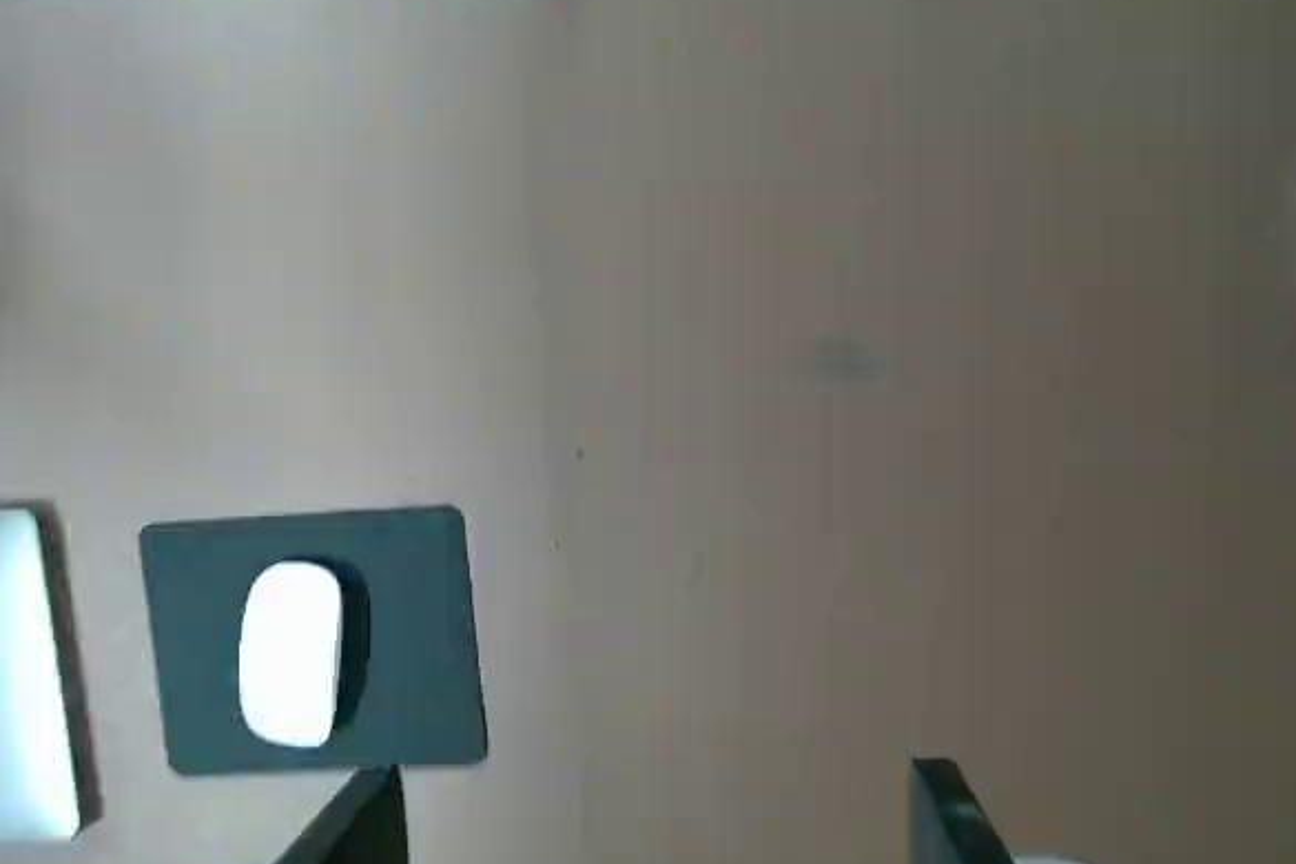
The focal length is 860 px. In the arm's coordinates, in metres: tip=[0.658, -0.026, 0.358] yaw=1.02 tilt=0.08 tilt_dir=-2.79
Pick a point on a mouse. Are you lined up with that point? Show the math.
Mouse: at (293, 619)
Where the gripper would land: (736, 517)
Error right in the picture ≈ -0.264 m
Error up in the picture ≈ -0.058 m
Picture right, in the arm's axes = (cos(yaw), sin(yaw)) = (cos(1.02), sin(1.02)) = (0.523, 0.852)
Picture up, in the arm's axes = (-sin(yaw), cos(yaw)) = (-0.852, 0.523)
Move = error right · picture right + error up · picture up = -0.264 · (0.523, 0.852) + (-0.058) · (-0.852, 0.523) = (-0.089, -0.255) m
Goal = tip + move = (0.658, -0.026) + (-0.089, -0.255) = (0.569, -0.281) m
Distance to move = √((-0.089)² + (-0.255)²) = 0.270 m
Lined up (within 0.02 m)? 0.270 ≥ 0.02, so no
